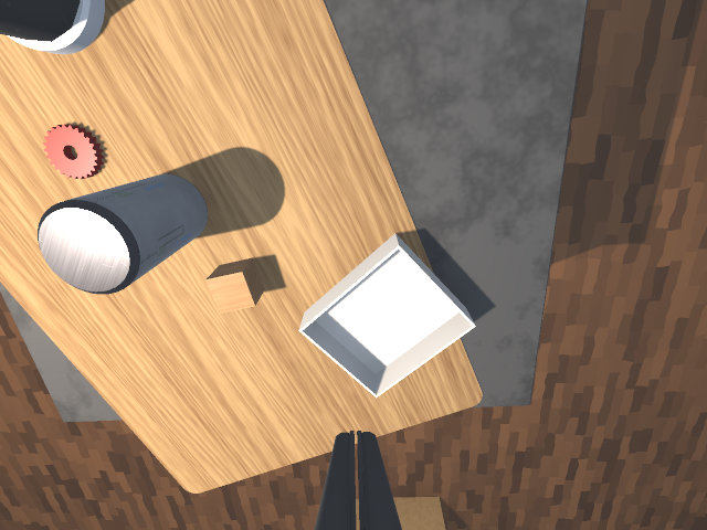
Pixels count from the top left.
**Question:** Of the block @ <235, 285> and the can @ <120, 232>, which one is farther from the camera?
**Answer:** The block.

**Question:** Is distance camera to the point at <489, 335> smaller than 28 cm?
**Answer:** No.

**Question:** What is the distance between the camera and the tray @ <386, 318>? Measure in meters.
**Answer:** 0.384 m.

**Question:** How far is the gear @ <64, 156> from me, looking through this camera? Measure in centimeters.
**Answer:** 32.3 cm.

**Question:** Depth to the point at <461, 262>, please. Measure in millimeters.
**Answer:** 362 mm.

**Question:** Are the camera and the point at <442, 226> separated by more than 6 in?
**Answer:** Yes.

